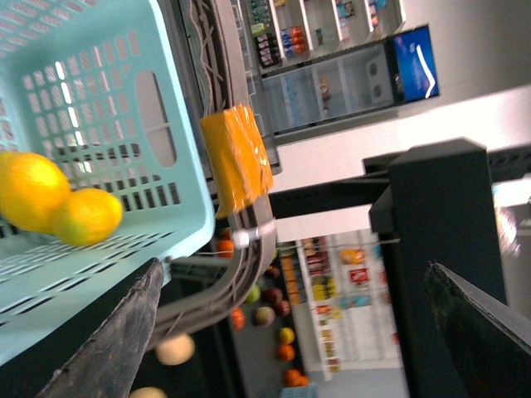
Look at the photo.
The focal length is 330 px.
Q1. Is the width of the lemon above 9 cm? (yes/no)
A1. No.

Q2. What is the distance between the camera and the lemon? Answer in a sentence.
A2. The camera is separated from the lemon by 32 cm.

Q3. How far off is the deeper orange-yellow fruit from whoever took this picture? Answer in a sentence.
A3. Measured from the camera, the deeper orange-yellow fruit is 31 cm away.

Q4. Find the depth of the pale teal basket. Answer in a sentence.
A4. The camera sees the pale teal basket at a depth of 35 cm.

